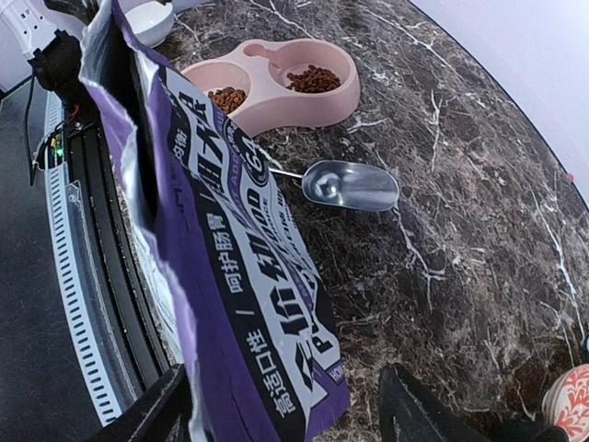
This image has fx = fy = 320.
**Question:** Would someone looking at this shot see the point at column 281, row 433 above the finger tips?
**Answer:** No.

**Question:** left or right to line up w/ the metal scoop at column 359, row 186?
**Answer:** Right, I think.

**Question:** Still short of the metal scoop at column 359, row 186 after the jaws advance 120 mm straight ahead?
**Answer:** yes

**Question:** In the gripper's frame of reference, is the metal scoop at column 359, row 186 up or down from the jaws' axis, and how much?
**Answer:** You'd move 27 mm down.

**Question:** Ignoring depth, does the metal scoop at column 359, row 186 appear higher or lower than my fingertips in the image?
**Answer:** In the image, the metal scoop at column 359, row 186 appears higher than the fingertips.

